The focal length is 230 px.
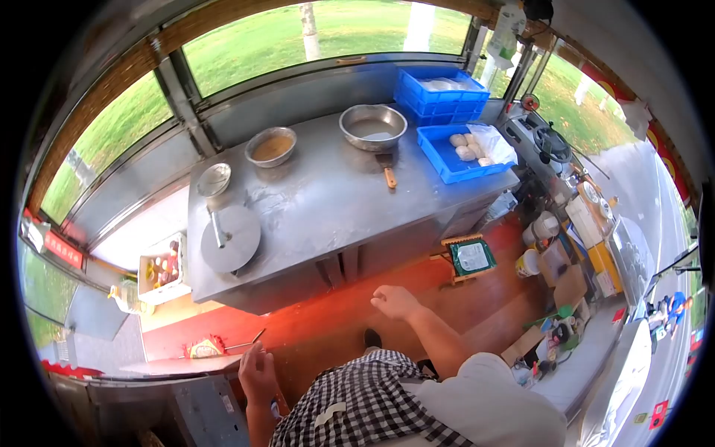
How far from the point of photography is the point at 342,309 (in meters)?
1.39

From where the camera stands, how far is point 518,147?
1.67 metres

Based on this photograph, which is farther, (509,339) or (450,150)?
(509,339)

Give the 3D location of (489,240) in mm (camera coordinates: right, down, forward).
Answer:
(1042, 30, 1746)

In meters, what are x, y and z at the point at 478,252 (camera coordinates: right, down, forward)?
(0.728, 0.104, 1.364)

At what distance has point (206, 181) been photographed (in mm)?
780

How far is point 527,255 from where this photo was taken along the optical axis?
4.866ft

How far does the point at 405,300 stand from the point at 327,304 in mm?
996

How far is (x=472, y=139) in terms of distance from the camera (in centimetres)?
98.0

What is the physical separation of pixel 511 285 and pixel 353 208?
1.53 m

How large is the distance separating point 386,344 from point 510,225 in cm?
154.6

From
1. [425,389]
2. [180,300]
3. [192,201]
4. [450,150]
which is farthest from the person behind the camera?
[180,300]

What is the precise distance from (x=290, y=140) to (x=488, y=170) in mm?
857

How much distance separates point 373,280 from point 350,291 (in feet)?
0.53

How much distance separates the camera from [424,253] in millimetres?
1529

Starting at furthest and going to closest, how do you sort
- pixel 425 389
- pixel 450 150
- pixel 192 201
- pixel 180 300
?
pixel 180 300
pixel 450 150
pixel 192 201
pixel 425 389

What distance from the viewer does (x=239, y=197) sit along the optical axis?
2.625ft

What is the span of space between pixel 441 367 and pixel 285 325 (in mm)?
1257

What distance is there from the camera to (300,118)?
107.8 cm

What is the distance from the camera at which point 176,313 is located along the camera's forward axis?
1394 mm

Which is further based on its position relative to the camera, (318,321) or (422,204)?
(318,321)

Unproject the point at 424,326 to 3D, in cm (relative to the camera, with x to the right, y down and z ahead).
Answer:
(11.9, 18.6, 44.0)

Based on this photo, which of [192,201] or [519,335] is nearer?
[192,201]
